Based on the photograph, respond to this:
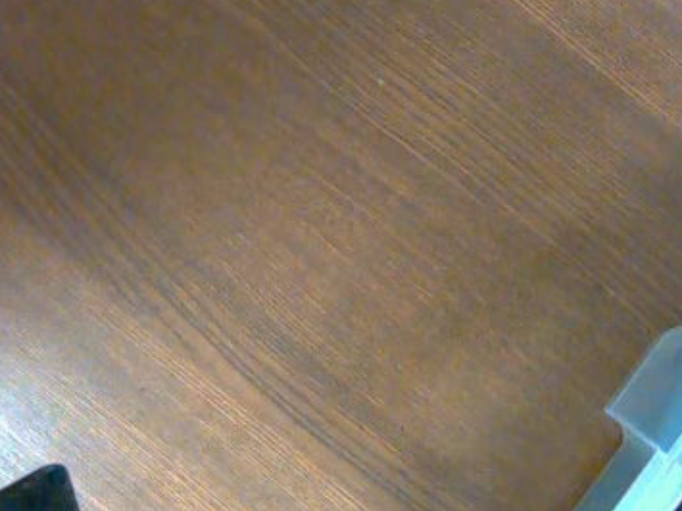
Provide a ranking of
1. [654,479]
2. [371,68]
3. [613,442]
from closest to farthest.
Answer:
[654,479], [613,442], [371,68]

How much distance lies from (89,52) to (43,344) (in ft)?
0.570

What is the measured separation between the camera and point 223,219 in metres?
0.367

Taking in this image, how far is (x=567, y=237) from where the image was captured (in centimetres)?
34.9

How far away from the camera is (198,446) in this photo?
1.165 feet

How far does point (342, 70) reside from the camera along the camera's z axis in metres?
0.370

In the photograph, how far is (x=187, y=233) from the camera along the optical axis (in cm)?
36.8

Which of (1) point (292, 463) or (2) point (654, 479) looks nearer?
(2) point (654, 479)

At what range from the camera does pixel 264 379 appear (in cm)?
35.6

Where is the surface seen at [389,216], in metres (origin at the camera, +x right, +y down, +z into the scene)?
(0.028, -0.022, 0.359)

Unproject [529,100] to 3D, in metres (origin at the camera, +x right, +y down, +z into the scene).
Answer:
(0.110, -0.090, 0.359)

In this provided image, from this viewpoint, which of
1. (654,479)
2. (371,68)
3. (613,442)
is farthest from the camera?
(371,68)

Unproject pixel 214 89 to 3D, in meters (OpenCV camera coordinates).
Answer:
(-0.074, -0.097, 0.375)

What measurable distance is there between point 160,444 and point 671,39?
0.378 metres

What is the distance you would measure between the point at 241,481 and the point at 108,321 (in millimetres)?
118

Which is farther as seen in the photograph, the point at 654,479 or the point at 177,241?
the point at 177,241

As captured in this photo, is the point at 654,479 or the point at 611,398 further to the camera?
the point at 611,398

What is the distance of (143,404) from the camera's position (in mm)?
360

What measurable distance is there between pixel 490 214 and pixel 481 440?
0.128 metres

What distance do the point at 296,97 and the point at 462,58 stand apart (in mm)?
99

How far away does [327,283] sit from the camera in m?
0.358

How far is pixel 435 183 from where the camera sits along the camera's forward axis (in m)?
0.359

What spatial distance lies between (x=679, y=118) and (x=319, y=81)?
211 mm
